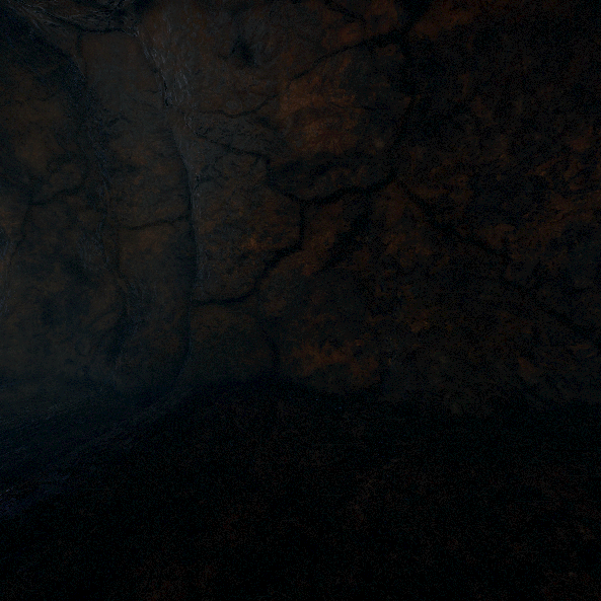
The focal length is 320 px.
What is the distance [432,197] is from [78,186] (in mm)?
5518

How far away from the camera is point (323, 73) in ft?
12.6

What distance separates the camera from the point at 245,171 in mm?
4328

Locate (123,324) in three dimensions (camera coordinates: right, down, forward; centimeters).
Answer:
(-295, 41, 543)

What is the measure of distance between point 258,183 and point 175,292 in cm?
200

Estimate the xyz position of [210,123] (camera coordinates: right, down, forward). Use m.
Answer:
(-1.18, -2.31, 4.31)

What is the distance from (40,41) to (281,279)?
425cm

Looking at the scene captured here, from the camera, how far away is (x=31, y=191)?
561 cm

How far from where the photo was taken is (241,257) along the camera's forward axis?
4414 mm

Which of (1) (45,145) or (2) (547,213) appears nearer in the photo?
(2) (547,213)

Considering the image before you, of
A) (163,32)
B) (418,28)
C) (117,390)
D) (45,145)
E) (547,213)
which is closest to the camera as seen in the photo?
(418,28)

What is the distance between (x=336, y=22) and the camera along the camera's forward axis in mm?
3541

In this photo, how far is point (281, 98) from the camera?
405 centimetres

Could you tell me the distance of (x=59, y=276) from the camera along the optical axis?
5.66 meters

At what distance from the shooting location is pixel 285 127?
13.8ft

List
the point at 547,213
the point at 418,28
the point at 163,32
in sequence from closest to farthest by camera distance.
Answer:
the point at 418,28 → the point at 547,213 → the point at 163,32

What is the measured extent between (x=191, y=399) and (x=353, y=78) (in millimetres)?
4089

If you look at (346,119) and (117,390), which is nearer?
(346,119)

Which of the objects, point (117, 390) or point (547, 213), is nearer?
point (547, 213)

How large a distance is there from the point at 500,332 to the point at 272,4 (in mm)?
4237

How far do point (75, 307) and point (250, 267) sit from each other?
3.52m

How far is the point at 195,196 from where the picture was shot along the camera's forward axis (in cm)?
478

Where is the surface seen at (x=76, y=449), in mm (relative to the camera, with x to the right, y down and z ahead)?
(-2172, 1448, 3152)
